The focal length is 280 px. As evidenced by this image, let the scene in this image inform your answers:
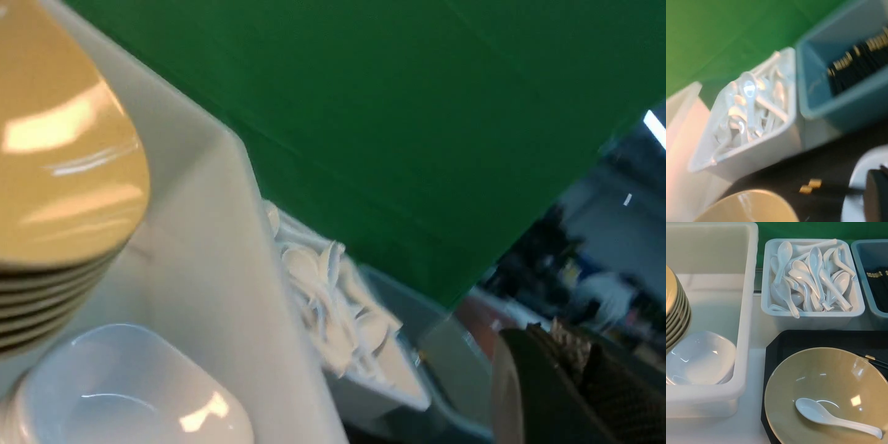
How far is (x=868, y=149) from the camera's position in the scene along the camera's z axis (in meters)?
0.410

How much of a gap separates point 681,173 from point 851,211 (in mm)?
332

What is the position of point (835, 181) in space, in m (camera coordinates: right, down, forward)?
(0.086, 0.103, 0.405)

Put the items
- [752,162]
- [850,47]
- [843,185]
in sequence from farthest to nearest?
1. [850,47]
2. [752,162]
3. [843,185]

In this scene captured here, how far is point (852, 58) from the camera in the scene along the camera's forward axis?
607 millimetres

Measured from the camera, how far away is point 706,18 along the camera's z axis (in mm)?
645

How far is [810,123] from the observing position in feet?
1.825

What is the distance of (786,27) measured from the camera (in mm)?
651

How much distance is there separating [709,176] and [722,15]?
35.5cm

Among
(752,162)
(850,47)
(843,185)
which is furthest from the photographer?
(850,47)

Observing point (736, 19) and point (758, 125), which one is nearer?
point (758, 125)

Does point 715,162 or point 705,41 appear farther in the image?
point 705,41

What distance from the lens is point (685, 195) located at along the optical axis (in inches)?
20.60

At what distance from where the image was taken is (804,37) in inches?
25.62

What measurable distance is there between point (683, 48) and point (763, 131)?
0.336 metres

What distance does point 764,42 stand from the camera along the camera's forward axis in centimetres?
67.7

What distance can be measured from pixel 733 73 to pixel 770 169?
0.323 metres

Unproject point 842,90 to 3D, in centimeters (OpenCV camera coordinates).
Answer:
(12.9, -4.1, 54.4)

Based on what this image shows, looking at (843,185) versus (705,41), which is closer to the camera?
(843,185)

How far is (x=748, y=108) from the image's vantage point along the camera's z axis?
1.874 ft

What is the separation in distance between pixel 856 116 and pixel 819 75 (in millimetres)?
177

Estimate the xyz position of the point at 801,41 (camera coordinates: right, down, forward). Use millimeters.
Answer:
(56, -158, 634)

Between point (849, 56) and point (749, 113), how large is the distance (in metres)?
0.260
